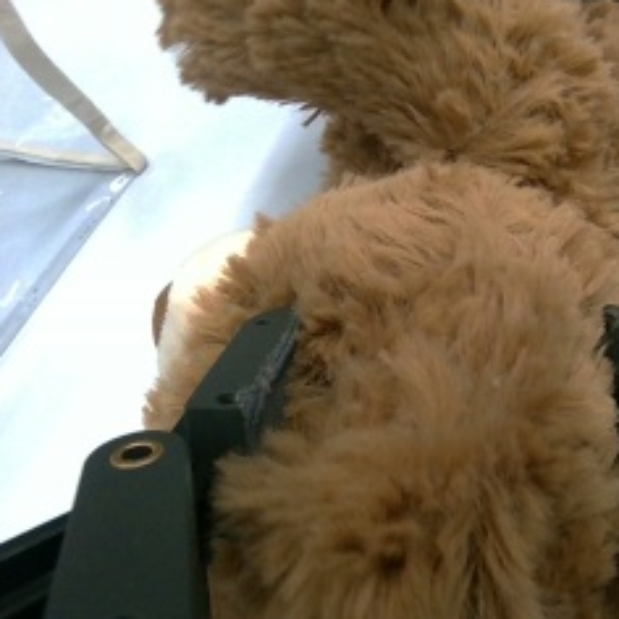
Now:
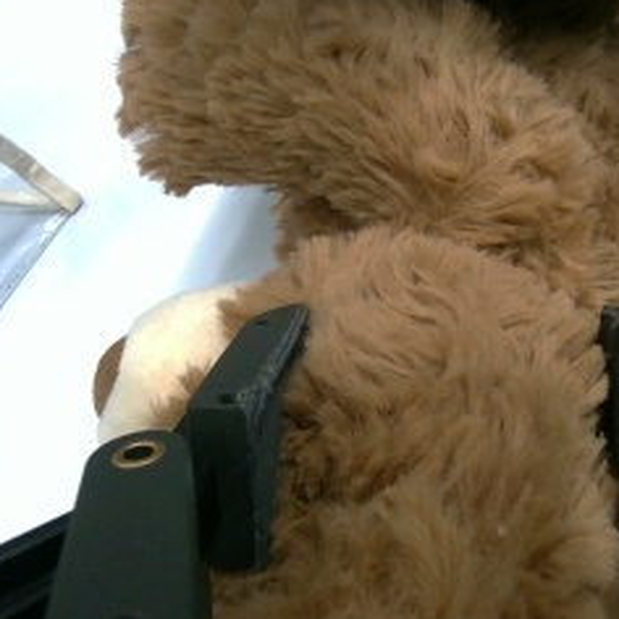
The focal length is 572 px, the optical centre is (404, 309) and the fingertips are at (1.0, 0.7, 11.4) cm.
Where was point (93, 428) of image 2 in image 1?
[152, 355]
